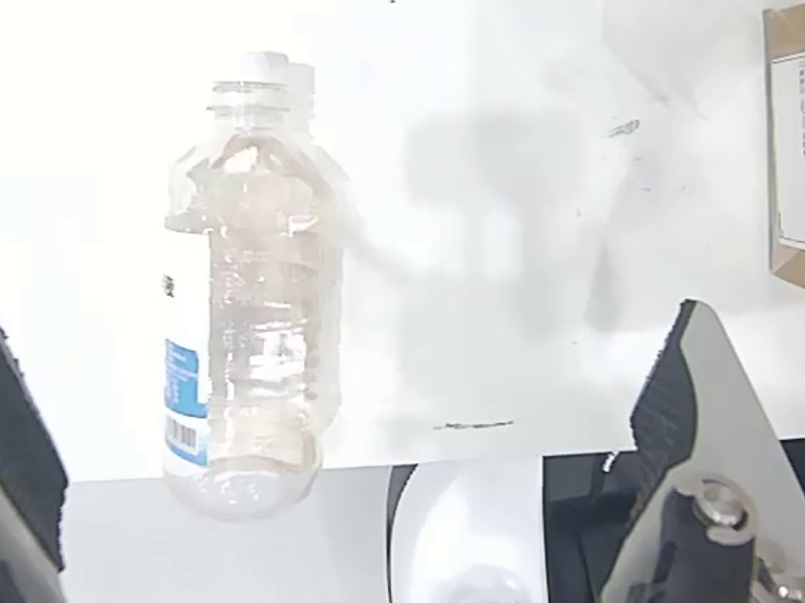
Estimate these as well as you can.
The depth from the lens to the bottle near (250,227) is 26.9cm.
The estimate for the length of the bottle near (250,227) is 19.0cm.
